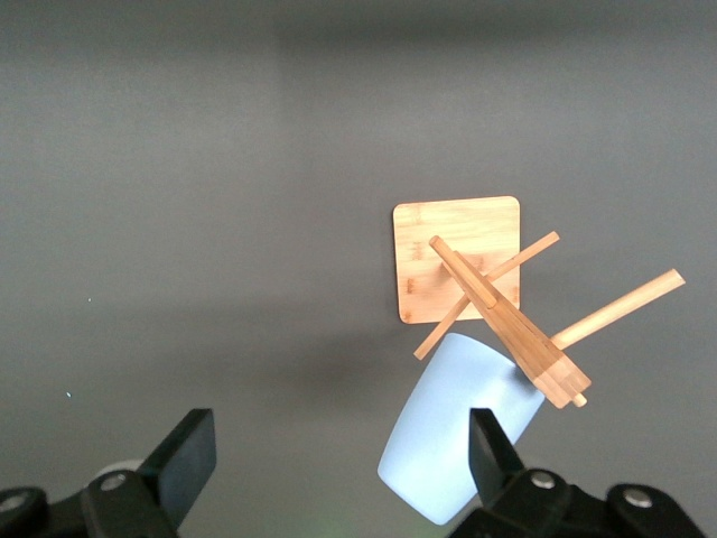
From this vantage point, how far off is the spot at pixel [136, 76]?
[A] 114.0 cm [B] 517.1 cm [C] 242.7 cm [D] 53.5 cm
D
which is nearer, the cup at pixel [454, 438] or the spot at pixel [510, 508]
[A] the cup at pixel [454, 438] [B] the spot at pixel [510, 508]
B
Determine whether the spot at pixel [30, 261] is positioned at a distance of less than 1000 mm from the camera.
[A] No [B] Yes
B
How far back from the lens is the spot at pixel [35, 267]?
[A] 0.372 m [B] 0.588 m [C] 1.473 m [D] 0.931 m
B
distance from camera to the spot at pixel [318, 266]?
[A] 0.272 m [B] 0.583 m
B
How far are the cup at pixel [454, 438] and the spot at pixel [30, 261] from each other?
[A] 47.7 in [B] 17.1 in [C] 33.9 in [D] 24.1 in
D
